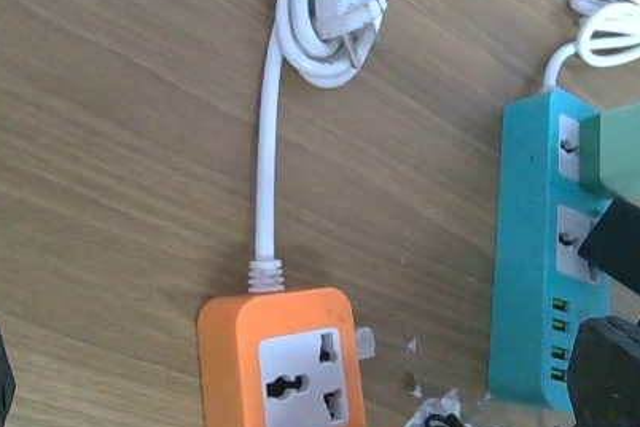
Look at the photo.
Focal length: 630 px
Input: To remove the green adapter from the shot by discarding one half, right or left, which half goes?
Output: Right.
Input: Slicing the image top to bottom at a point between the green adapter and the teal power strip, would the teal power strip be in the left or right half?
Output: Left.
Input: Which way should the camera pan to push the teal power strip further from the centre of the view, right or left?
Output: Left.
Input: If a printer prints this photo starting from its top edge, which of the teal power strip or the green adapter gets printed first?
Output: The green adapter.
Input: Suppose a haze effect is added that grows stronger toward the bottom of the picture; which of the teal power strip or the green adapter looks hazier?
Output: The teal power strip.
